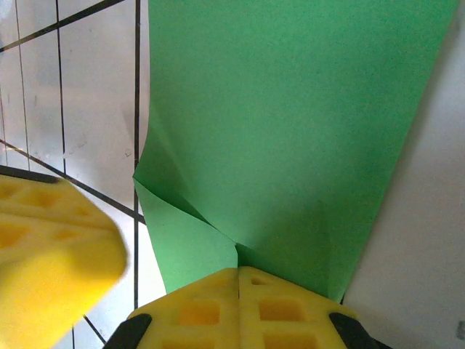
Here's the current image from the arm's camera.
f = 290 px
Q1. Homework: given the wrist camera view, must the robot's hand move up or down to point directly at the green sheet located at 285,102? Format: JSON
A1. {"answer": "up"}

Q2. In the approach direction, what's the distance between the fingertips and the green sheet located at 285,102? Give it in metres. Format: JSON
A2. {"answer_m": 0.011}

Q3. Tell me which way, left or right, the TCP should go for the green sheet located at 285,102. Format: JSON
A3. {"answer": "right"}

